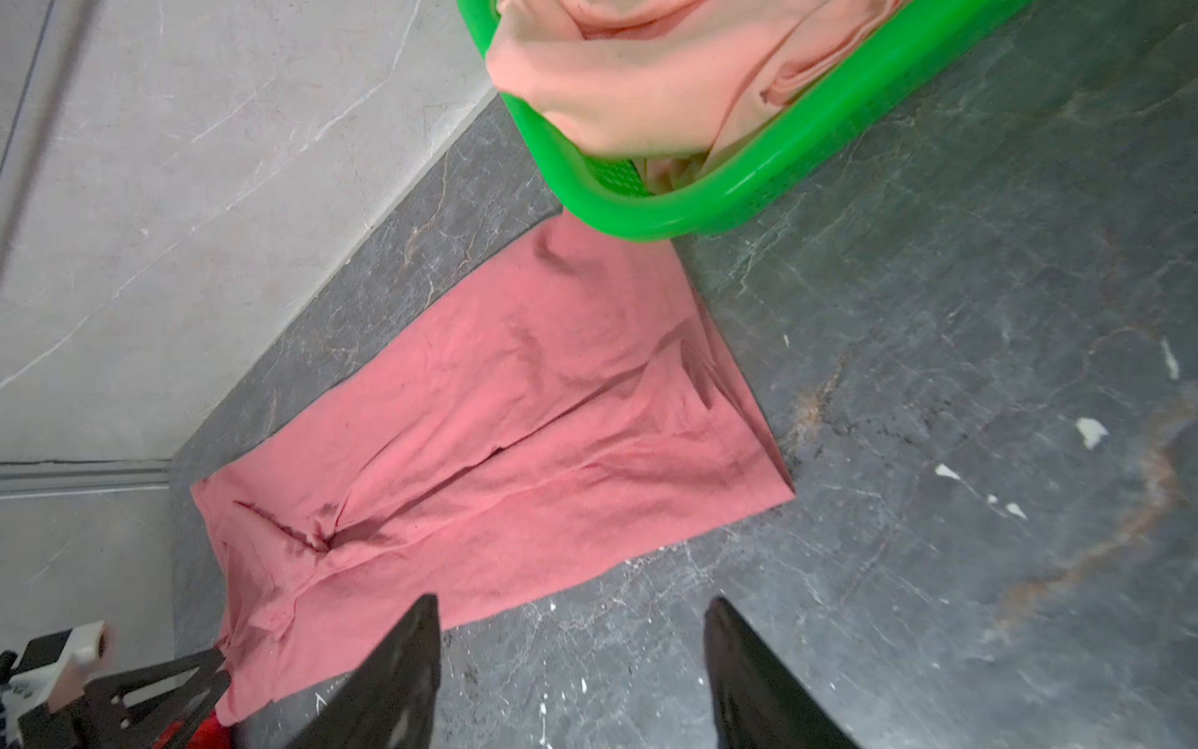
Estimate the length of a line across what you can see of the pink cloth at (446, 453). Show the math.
Physical span ≈ 22.7 cm
Edges: (399, 334), (508, 607)
Apparent span = √((508 - 399)² + (607 - 334)²) = 294 px
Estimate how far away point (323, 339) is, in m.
0.465
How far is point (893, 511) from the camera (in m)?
0.192
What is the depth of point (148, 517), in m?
0.684
